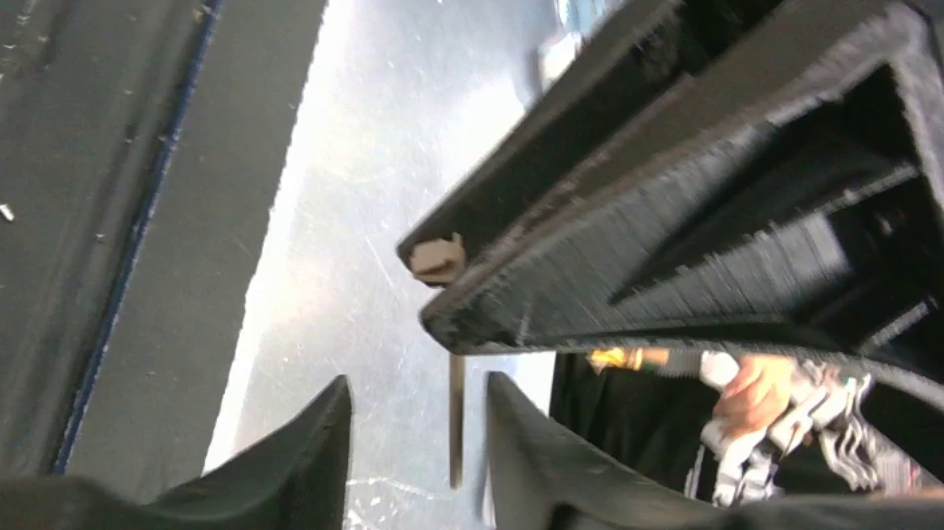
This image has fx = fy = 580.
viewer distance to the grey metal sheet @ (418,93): 14 inches
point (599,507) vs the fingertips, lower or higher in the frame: lower
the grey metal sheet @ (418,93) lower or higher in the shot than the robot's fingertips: higher
